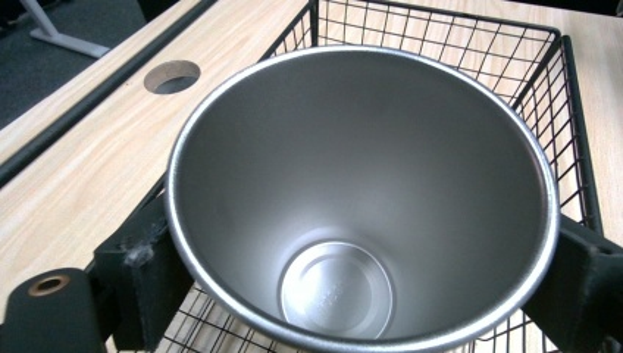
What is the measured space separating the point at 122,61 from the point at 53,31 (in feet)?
5.730

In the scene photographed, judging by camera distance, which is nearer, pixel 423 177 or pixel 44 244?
pixel 423 177

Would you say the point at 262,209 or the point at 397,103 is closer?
the point at 397,103

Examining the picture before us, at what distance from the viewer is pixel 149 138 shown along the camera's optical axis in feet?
0.792

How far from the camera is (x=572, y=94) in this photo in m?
0.138

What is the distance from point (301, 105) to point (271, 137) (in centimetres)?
1.4

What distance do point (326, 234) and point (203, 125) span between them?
0.336 ft

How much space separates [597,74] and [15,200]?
1.504 feet

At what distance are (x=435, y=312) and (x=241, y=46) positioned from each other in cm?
29.9

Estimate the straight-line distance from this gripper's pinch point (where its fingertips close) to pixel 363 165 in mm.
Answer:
16

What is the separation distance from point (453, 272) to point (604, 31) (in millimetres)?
374

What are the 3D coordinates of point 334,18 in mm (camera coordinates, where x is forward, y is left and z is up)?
(339, -24, 169)

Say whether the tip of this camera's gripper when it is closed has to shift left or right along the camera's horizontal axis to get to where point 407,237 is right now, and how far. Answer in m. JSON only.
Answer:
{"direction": "right", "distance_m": 0.027}

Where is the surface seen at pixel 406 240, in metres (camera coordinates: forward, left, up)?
(0.125, -0.037, -0.025)

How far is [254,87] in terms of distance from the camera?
8.6 cm

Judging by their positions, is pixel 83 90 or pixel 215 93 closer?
pixel 215 93

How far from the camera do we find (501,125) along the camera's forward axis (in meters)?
0.072

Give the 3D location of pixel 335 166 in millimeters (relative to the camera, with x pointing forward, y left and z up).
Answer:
(123, -9, 4)

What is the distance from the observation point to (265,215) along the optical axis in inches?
4.77

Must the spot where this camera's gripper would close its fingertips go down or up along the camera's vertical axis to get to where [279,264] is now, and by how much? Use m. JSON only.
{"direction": "down", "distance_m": 0.034}

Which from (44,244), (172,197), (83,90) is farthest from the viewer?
(83,90)

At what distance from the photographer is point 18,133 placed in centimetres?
25.0

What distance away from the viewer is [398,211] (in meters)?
0.124

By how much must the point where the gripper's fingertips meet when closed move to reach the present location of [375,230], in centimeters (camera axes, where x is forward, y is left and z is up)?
(3.4, -2.0, -1.7)

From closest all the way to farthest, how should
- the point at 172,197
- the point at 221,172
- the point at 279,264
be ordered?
the point at 172,197 → the point at 221,172 → the point at 279,264

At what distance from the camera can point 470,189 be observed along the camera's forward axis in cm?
8.4

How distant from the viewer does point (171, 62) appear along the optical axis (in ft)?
0.986
